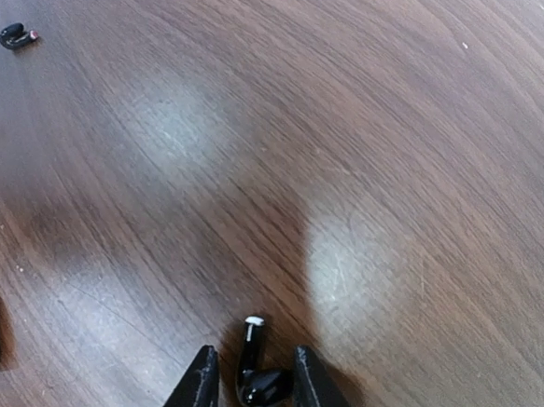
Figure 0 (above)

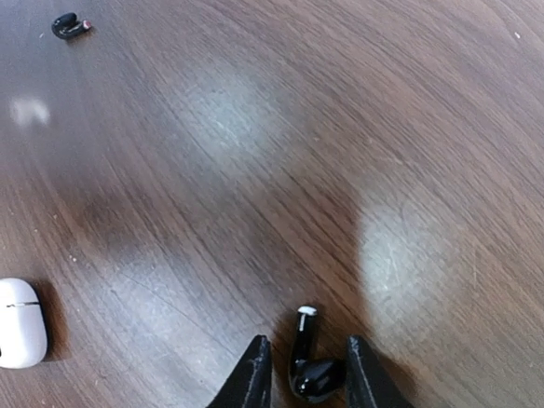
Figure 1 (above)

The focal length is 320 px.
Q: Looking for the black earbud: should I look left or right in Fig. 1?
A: left
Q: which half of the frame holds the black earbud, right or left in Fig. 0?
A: left
